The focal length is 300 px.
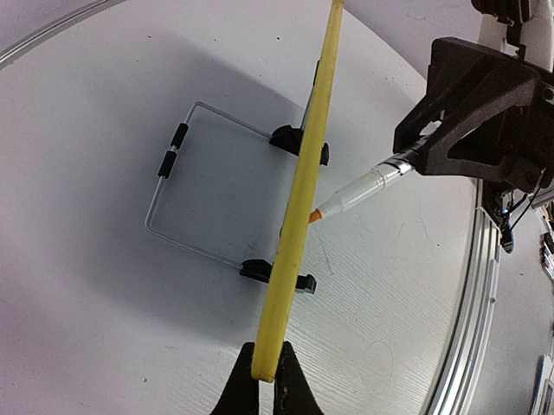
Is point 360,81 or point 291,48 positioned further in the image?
point 360,81

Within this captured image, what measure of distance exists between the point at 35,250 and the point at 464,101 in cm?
32.5

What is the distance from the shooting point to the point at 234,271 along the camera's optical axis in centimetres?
27.0

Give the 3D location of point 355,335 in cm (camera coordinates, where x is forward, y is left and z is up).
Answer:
(29.2, -9.4, -14.7)

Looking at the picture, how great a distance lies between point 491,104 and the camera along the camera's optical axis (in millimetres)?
106

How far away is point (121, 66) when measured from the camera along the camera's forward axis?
0.996ft

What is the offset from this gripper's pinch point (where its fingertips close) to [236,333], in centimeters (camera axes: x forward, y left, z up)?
(15.4, 3.0, -6.7)

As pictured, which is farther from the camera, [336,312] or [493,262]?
[493,262]

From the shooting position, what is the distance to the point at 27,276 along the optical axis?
190mm

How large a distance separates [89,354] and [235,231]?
18.0 cm

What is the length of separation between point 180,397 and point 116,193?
19.3 centimetres

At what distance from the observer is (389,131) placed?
0.452 m

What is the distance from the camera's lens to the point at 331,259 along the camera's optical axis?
0.317m

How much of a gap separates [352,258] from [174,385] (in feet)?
0.761

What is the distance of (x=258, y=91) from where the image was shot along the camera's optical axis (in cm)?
36.9

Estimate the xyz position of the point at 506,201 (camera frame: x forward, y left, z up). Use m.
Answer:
(0.505, -0.524, 0.001)

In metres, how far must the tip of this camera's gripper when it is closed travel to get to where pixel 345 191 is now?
0.067

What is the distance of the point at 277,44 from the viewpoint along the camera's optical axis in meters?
0.427

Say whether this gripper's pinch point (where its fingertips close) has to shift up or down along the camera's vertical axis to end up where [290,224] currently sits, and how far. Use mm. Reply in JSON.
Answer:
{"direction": "up", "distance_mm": 46}

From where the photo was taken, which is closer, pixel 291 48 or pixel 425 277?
pixel 425 277

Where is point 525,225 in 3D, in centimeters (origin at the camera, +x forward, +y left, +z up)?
(59.3, -70.3, -6.3)

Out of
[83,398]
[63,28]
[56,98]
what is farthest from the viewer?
[63,28]

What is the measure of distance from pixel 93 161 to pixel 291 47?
0.353 meters

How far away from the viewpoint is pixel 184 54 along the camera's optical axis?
34.7 cm

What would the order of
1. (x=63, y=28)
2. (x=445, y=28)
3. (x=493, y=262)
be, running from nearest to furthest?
(x=63, y=28), (x=493, y=262), (x=445, y=28)

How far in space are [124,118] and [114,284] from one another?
17.1 centimetres

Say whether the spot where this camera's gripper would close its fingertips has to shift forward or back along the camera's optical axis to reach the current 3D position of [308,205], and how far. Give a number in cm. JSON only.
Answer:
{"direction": "back", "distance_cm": 1.7}
